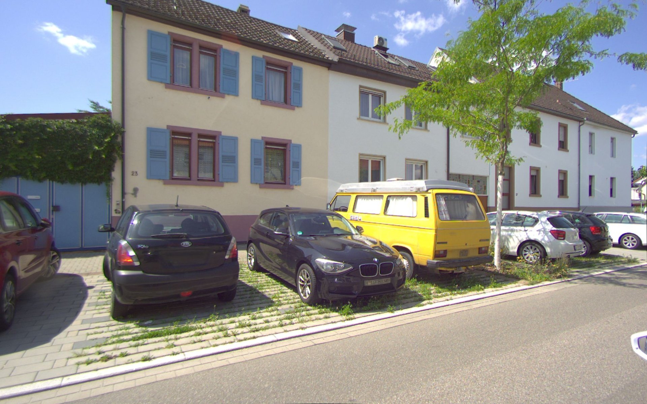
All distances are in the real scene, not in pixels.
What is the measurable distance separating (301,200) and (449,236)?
24.5 feet

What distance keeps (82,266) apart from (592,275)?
11.4m

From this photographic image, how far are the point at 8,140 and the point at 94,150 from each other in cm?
187

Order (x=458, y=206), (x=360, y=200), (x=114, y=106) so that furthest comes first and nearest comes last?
(x=114, y=106)
(x=360, y=200)
(x=458, y=206)

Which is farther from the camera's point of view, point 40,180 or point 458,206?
point 40,180

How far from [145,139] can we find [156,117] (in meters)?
0.75

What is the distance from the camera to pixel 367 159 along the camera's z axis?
14.9m

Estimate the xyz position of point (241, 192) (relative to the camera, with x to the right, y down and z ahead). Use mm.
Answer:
(-3001, -395, 11786)

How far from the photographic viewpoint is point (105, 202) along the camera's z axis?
971 cm

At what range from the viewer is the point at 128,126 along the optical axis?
9.97m

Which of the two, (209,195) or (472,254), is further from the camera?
(209,195)

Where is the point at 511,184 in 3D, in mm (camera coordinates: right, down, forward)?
(11059, -1114, 19839)

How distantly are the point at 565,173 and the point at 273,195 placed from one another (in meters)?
21.5

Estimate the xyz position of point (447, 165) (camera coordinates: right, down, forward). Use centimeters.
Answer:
(620, -193, 1700)

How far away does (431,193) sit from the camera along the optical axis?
21.0 feet

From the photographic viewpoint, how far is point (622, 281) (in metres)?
6.92

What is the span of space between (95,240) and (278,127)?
22.3 feet

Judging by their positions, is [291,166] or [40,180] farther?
[291,166]

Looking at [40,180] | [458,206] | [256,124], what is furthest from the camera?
[256,124]

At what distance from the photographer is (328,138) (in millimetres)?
13619

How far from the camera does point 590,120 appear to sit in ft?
79.5

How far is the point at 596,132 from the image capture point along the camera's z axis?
82.7ft

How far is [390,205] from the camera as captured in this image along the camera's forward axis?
24.0 ft
